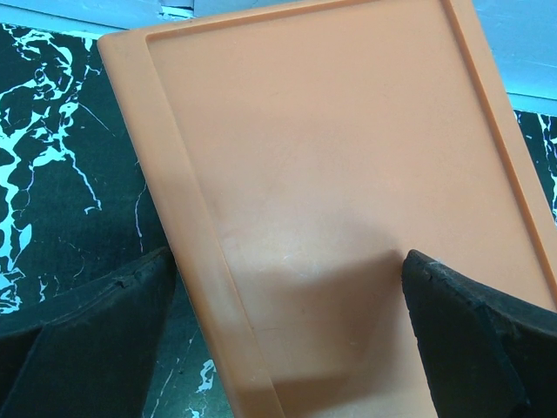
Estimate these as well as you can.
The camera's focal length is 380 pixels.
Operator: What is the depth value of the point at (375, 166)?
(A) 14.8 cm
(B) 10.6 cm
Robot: (A)
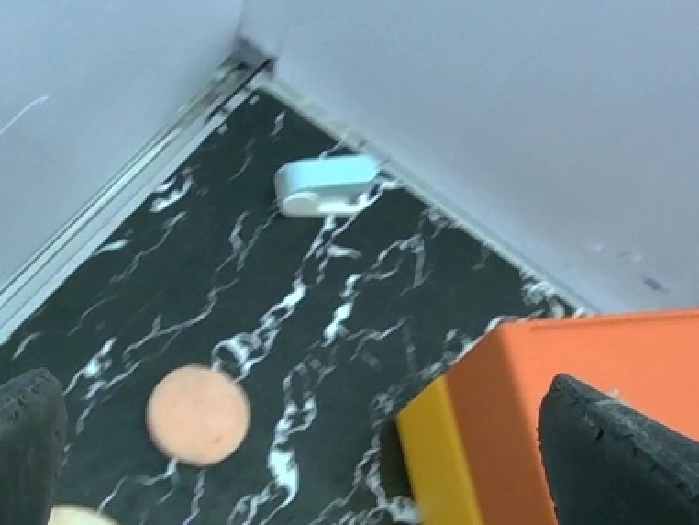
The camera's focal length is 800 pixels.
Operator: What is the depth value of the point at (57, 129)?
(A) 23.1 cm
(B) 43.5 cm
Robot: (B)
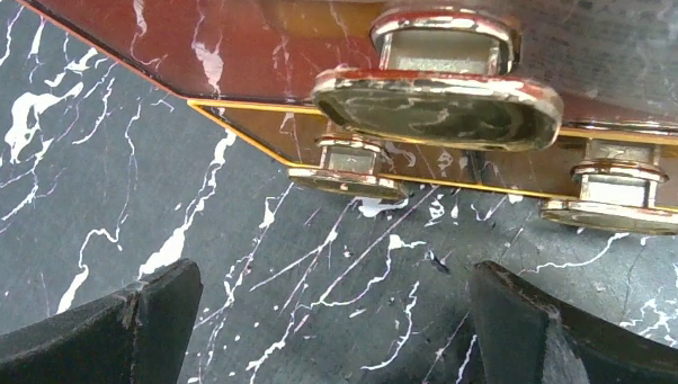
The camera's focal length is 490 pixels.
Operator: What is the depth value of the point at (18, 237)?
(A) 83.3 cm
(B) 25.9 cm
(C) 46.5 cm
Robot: (B)
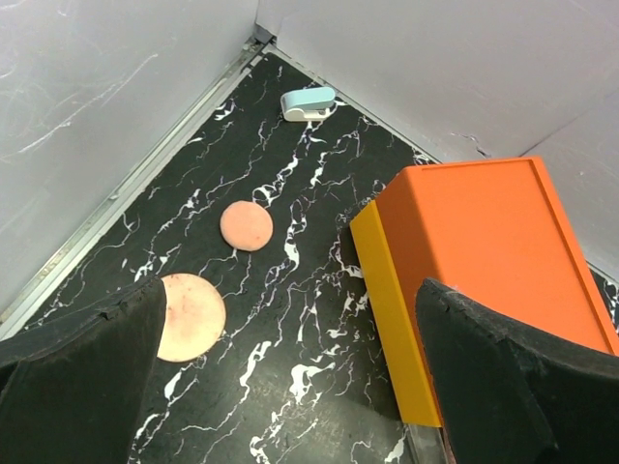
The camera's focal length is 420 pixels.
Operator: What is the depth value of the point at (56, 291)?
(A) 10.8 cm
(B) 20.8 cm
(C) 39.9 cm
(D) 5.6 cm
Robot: (C)
